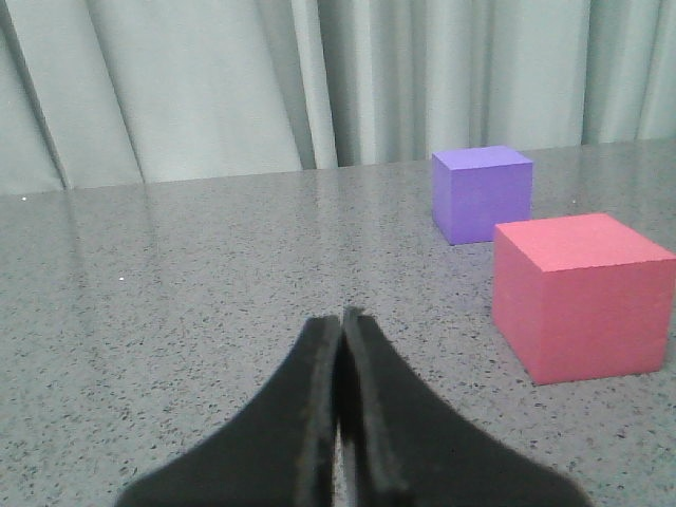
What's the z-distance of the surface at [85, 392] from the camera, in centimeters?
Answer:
26.4 cm
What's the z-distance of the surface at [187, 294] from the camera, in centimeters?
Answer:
35.6 cm
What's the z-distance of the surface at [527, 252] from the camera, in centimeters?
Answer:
23.8 cm
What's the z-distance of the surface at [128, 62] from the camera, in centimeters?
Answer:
59.3 cm
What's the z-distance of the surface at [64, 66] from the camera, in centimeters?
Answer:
57.9 cm
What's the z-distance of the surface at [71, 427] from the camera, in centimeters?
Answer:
24.1 cm
